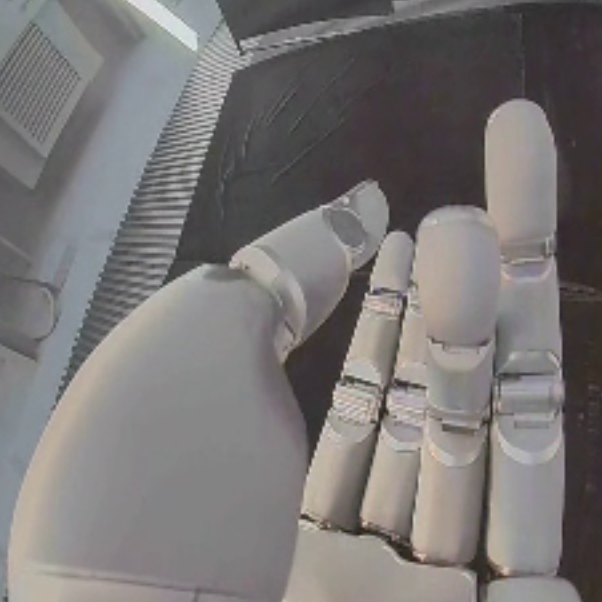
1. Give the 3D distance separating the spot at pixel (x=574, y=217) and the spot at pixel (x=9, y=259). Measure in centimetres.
224 centimeters
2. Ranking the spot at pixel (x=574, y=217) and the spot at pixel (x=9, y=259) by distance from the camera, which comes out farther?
The spot at pixel (x=9, y=259)
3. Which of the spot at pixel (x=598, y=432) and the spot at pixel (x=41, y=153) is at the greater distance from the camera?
The spot at pixel (x=41, y=153)
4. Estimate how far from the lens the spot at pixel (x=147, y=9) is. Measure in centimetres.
141 centimeters
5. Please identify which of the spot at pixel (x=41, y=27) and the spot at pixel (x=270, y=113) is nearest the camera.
The spot at pixel (x=270, y=113)
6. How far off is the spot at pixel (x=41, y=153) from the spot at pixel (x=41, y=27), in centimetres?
54 centimeters
